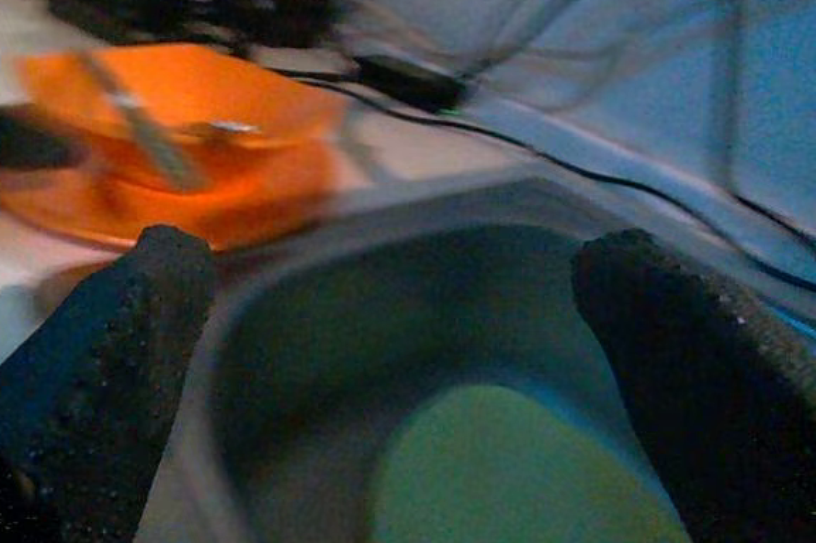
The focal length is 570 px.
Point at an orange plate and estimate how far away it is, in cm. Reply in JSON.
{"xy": [280, 197], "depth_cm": 37.5}
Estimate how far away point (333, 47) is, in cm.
77.3
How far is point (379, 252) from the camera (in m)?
0.367
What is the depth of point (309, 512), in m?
0.356
